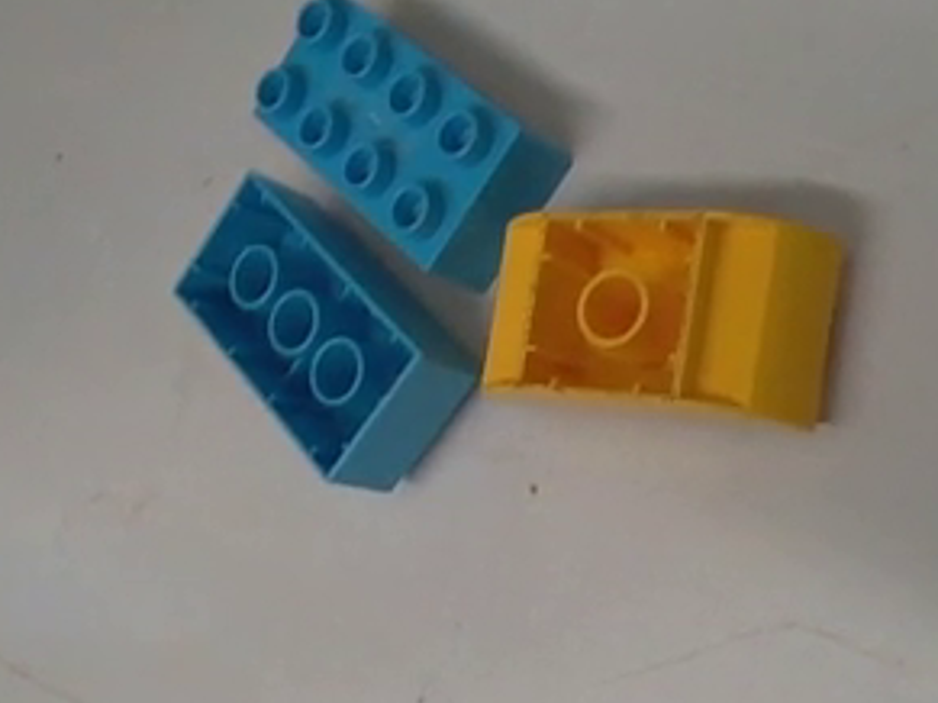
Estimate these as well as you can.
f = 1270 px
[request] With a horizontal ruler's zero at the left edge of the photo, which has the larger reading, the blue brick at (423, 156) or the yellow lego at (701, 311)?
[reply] the yellow lego
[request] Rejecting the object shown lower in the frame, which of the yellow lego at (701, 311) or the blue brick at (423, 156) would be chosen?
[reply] the blue brick
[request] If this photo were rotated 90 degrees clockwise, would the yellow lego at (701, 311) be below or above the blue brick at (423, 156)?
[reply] below
